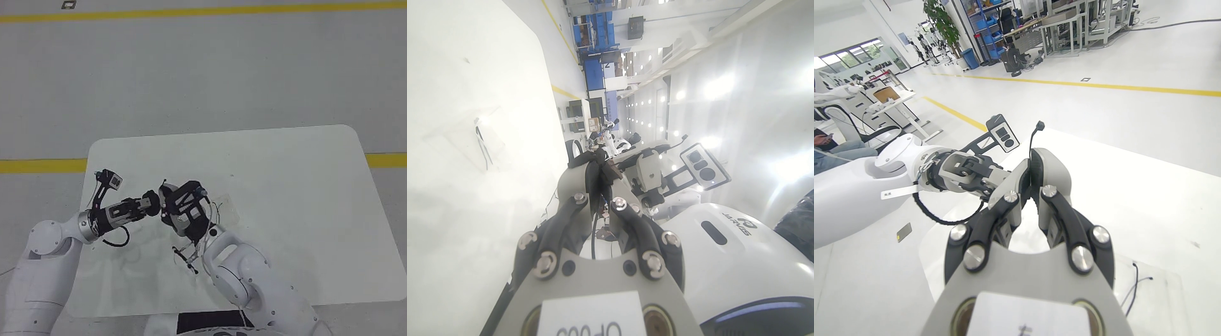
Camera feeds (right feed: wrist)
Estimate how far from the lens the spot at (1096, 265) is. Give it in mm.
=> Roughly 57 mm from the viewpoint.
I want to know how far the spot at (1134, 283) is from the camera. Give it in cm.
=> Approximately 25.0 cm.
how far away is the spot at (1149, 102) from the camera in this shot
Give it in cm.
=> Maybe 156.7 cm.
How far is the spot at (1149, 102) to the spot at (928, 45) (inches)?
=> It's about 292.0 in.
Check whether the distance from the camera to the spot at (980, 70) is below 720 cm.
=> Yes
